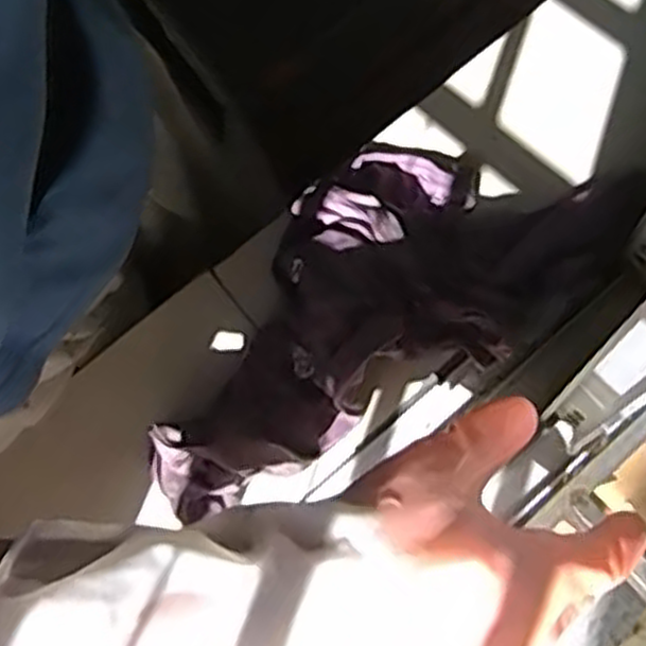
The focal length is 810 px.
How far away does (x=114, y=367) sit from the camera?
0.505 metres

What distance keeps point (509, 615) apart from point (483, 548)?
2.6 centimetres

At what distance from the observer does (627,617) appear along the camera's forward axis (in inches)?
72.38

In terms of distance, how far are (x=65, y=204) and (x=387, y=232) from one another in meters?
0.178

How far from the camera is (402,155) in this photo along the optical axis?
50.5 cm

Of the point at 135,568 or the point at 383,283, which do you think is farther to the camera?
the point at 383,283

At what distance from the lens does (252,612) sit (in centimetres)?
28.5

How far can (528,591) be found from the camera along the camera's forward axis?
0.310 meters

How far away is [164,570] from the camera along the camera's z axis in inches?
11.28

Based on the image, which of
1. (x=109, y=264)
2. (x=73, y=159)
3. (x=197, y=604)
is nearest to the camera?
(x=197, y=604)

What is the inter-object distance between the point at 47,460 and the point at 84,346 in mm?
75

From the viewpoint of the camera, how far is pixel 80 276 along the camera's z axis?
0.409 m

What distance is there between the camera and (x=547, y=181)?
19.65 inches

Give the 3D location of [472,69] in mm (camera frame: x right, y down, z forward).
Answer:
(100, -170, 527)

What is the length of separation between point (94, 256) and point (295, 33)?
32.62 inches

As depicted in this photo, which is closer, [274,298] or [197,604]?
[197,604]

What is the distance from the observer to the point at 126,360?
504 mm

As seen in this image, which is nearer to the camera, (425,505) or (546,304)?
(425,505)

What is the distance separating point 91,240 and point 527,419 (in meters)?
0.222

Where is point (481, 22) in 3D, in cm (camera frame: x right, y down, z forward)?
(21.8, -41.2, 107.1)

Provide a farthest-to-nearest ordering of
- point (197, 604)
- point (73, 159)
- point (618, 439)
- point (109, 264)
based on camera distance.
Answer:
point (618, 439)
point (109, 264)
point (73, 159)
point (197, 604)

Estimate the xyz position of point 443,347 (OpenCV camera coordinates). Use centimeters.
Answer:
(6.8, 1.1, 47.0)

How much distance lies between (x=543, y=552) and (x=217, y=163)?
402 millimetres
